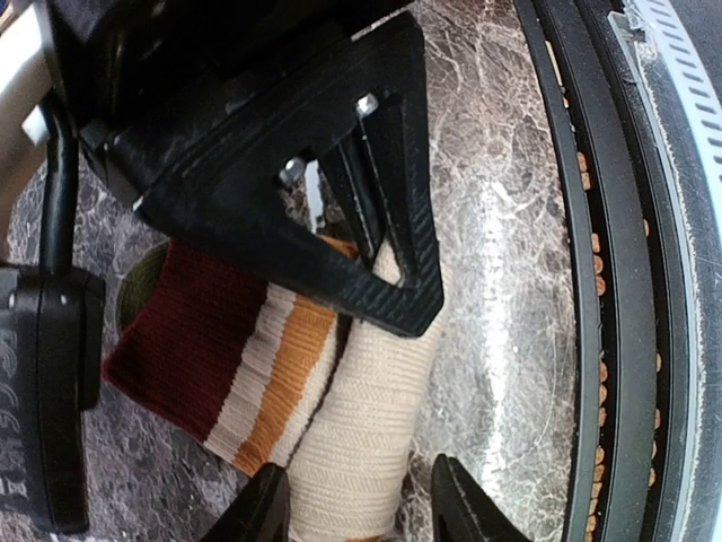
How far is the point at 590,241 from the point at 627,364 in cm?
5.1

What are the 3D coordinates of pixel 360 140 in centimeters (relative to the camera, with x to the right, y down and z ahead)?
(0.2, -3.2, 9.0)

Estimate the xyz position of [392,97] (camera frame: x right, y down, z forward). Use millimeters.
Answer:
(9, -37, 77)

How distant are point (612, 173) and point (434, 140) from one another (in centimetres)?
7.9

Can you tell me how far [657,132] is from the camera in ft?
0.45

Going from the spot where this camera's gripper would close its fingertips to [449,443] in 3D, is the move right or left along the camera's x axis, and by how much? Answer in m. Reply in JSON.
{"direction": "right", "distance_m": 0.031}

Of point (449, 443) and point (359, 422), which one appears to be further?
point (449, 443)

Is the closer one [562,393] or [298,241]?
[298,241]

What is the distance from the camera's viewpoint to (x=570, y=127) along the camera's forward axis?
142 millimetres

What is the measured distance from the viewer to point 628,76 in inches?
5.73

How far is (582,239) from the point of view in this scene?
0.13 metres

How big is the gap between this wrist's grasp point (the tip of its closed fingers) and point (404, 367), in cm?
3.1

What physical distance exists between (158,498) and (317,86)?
0.15 m

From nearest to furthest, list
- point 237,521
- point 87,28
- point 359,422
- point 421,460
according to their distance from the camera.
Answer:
point 87,28 → point 237,521 → point 359,422 → point 421,460

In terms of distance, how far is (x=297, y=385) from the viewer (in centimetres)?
11.3

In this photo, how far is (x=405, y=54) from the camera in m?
0.07

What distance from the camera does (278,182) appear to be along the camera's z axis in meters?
0.06

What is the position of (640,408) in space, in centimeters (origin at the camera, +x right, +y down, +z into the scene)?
(11.3, 5.3, 11.6)

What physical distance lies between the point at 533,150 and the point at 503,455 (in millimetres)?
117

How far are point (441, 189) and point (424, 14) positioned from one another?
98 millimetres

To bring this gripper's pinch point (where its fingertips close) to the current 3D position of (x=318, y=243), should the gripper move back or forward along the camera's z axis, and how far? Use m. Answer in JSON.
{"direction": "back", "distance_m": 0.018}

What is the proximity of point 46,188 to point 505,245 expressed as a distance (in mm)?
137

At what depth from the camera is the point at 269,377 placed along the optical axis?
0.382 feet

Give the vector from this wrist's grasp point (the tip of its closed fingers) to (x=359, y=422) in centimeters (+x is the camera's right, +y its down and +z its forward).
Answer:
(0.0, -1.2, 0.8)

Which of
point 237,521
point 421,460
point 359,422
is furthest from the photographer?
point 421,460

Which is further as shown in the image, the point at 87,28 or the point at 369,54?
the point at 369,54

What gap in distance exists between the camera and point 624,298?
125 millimetres
